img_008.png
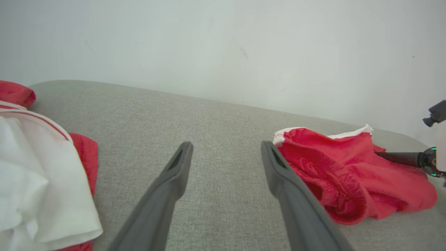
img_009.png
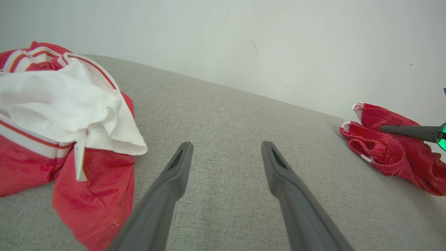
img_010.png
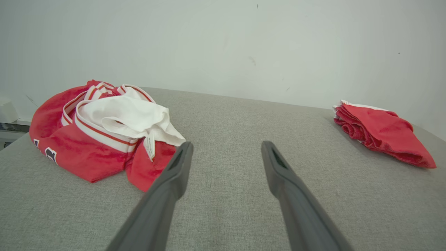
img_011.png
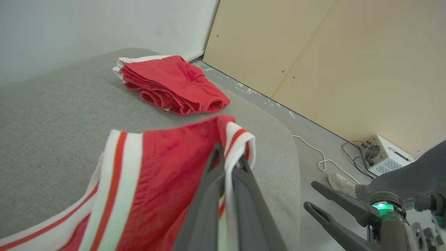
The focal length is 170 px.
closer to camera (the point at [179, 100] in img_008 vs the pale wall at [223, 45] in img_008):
The point at [179, 100] in img_008.
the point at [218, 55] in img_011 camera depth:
1338 mm.
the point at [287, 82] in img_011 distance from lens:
1237 mm.
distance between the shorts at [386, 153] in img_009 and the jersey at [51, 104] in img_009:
427 mm.
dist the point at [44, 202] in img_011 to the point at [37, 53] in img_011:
393 mm.
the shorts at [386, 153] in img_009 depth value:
269 mm.
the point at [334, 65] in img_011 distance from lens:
1045 mm.
